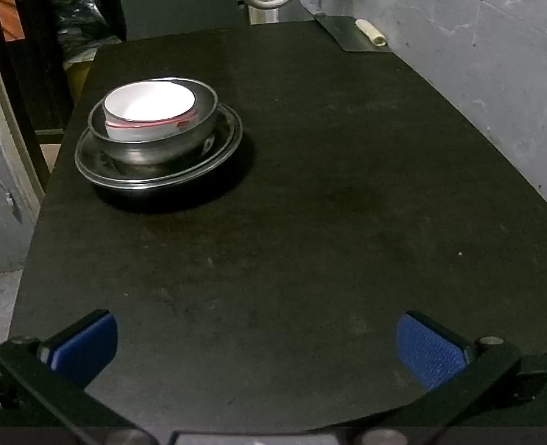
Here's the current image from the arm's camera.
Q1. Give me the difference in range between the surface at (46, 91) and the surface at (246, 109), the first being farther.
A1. Roughly 1141 millimeters.

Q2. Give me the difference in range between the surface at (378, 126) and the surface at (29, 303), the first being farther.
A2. Roughly 165 millimeters.

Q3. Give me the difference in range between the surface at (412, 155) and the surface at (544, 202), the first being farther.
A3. Roughly 59 millimeters.

